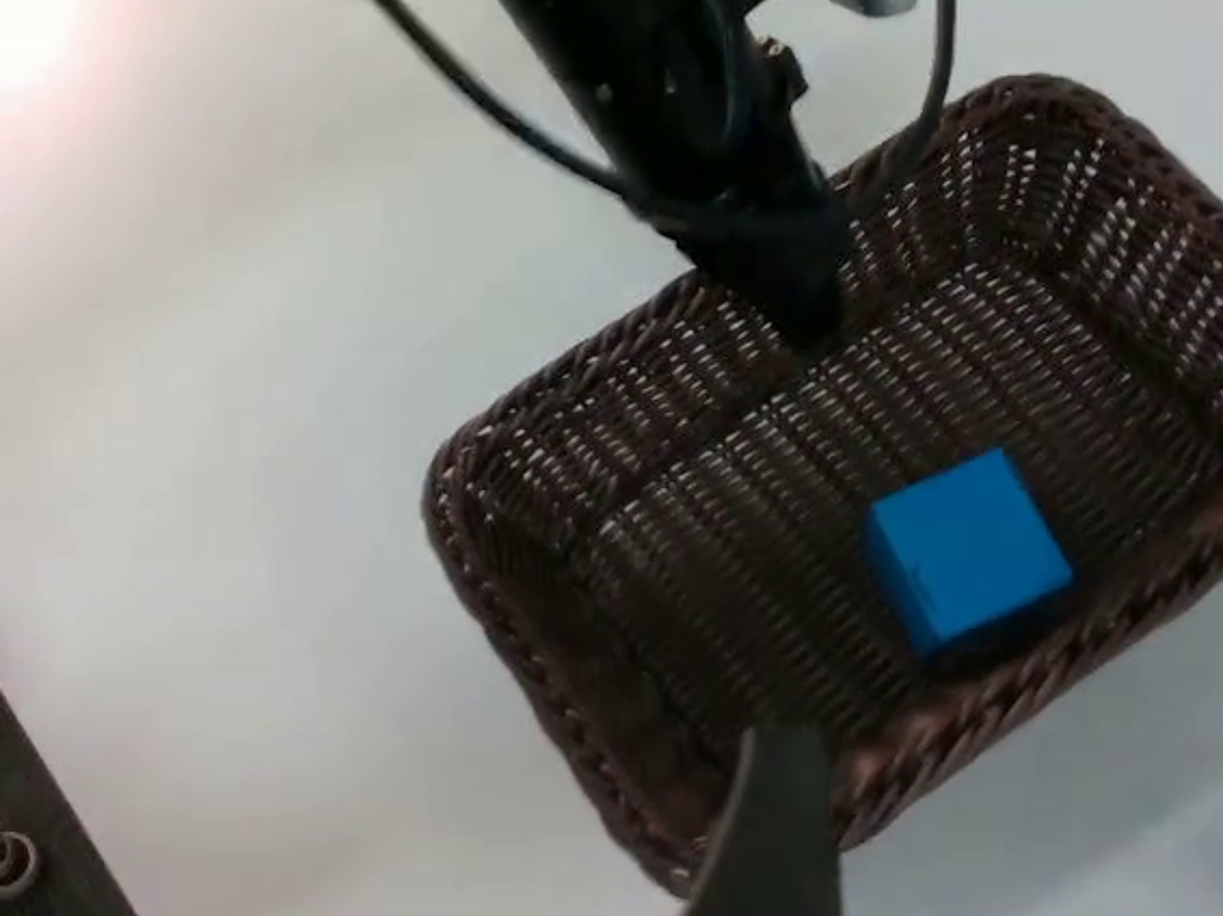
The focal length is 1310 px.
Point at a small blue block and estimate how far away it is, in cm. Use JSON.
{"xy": [962, 549], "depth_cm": 45.7}
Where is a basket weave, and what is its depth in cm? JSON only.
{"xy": [644, 519], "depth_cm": 54.0}
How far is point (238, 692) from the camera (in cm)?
52.1
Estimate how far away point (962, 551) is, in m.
0.457
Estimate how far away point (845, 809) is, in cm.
40.7
